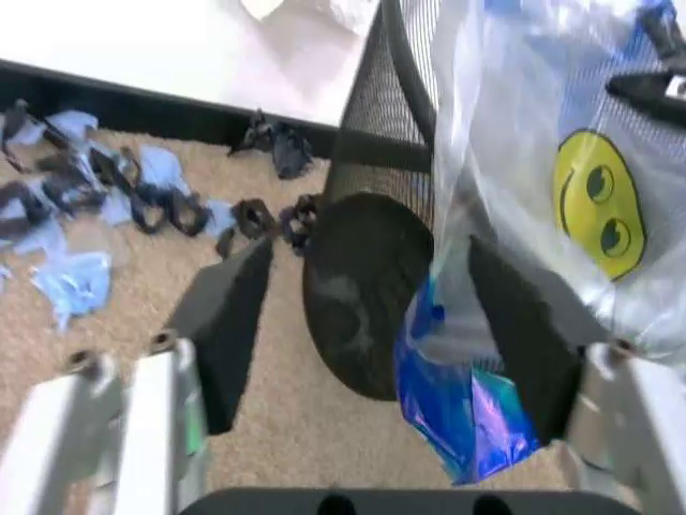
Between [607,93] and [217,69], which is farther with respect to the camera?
[217,69]

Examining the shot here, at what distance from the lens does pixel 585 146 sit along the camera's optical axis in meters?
0.27

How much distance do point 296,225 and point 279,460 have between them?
0.25 m

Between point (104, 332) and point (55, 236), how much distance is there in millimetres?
97

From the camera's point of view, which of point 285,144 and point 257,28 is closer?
point 257,28

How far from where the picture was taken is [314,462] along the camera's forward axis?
35.4cm

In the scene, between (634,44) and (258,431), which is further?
(258,431)

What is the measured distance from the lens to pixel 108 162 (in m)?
0.41

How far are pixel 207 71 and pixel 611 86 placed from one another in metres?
0.44

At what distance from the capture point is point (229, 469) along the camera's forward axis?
0.32 m

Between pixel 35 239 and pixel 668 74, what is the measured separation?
1.777 ft

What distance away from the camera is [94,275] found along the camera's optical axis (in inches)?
13.60

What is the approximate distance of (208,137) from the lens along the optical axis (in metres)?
0.51

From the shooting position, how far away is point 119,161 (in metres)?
0.42

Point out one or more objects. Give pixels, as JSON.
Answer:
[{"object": "trash bin", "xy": [370, 274]}]

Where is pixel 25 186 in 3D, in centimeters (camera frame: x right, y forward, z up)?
(-33.2, 36.2, 5.6)

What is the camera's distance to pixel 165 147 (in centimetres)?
47.5

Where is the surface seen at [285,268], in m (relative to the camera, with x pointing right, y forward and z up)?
(-0.073, 0.461, -0.011)
